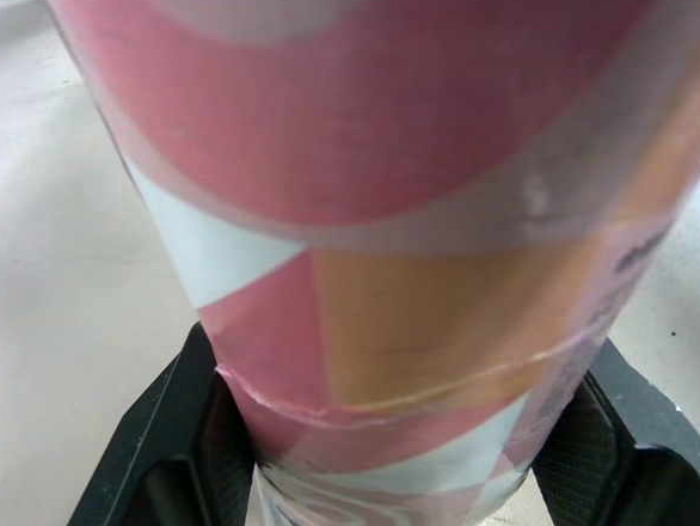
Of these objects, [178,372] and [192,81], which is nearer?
[192,81]

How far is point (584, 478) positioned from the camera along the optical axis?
6.4 centimetres

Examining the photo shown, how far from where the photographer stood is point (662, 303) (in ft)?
0.413

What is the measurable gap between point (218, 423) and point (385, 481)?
2.3 cm

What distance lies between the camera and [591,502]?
6.2cm

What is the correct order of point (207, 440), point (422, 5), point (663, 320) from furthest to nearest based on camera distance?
point (663, 320) > point (207, 440) > point (422, 5)

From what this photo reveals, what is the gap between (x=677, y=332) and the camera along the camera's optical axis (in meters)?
0.121

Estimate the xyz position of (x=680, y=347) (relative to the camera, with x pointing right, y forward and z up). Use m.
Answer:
(0.086, 0.119, -0.022)

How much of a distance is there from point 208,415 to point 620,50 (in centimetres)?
5.9

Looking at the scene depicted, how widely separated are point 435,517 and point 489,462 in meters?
0.013

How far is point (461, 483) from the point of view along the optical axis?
61mm

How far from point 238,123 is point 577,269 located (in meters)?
0.038

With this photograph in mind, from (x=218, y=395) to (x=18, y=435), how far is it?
7.9cm

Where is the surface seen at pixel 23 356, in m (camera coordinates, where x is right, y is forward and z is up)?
(-0.087, 0.123, -0.025)

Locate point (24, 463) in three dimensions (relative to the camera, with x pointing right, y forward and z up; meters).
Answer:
(-0.074, 0.104, -0.045)

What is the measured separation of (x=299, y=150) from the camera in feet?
0.135

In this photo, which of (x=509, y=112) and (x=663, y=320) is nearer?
(x=509, y=112)

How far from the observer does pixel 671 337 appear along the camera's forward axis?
0.397ft

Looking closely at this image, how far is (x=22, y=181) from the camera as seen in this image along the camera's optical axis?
6.97 inches

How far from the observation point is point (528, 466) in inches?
2.77

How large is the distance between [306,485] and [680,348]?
0.349 ft

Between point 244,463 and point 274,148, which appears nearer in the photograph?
point 274,148

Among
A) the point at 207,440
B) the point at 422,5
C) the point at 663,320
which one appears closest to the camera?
the point at 422,5
